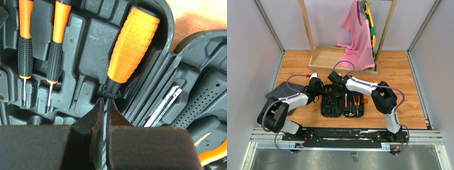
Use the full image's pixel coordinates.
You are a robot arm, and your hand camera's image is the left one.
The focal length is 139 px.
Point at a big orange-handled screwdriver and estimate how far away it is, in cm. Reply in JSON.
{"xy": [133, 44], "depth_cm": 10.1}
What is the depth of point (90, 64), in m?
0.131
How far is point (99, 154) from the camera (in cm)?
7.5
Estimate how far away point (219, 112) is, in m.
0.143
